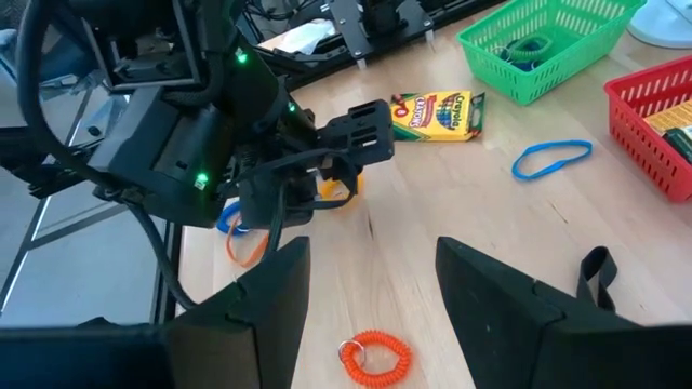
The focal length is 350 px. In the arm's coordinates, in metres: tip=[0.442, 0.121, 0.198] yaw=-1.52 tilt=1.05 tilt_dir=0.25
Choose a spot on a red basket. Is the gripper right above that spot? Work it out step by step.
Red basket: at (652, 90)
Where the gripper would land: (450, 377)
Gap right in the image ≈ 0.220 m
Gap up in the image ≈ 0.211 m
Image right, in the arm's axes = (cos(yaw), sin(yaw)) = (cos(-1.52), sin(-1.52)) = (0.051, -0.999)
Image up, in the arm's axes = (-sin(yaw), cos(yaw)) = (0.999, 0.051)
Move = gap right × image right + gap up × image up = 0.220 × (0.051, -0.999) + 0.211 × (0.999, 0.051) = (0.222, -0.209) m
New position = tip + move = (0.442, 0.121) + (0.222, -0.209) = (0.664, -0.088) m
Length of the move = √(0.222² + (-0.209)²) = 0.305 m
Lined up (within 0.02 m)? 0.305 ≥ 0.02, so no
